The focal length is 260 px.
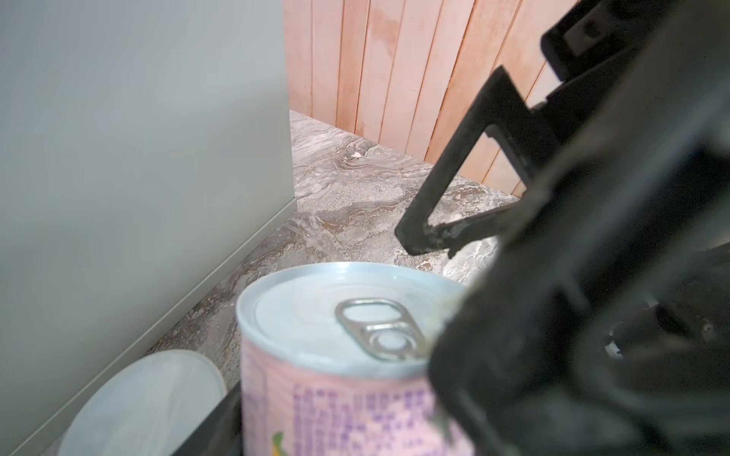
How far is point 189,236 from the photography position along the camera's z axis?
228 millimetres

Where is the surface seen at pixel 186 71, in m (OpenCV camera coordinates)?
(-0.116, -0.104, 0.174)

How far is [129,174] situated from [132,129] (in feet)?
0.091

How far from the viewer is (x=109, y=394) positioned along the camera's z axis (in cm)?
14.0

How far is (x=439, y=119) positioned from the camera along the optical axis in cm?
54.2

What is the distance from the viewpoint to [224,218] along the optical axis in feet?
0.844

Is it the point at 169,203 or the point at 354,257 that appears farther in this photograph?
the point at 354,257

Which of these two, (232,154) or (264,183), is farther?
(264,183)

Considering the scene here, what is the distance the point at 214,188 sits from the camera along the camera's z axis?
0.232 meters

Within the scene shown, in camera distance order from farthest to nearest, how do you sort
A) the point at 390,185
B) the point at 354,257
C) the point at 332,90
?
the point at 332,90, the point at 390,185, the point at 354,257

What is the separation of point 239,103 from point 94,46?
0.097 meters

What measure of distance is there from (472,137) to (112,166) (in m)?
0.205

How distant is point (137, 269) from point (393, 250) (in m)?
0.268

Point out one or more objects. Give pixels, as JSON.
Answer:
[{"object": "pink can", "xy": [335, 394]}]

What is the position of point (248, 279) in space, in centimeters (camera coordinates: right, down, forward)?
(-12.5, 4.9, 29.5)

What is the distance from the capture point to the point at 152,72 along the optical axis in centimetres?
15.7

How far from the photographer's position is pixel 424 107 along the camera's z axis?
54.1cm

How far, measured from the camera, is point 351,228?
1.215ft
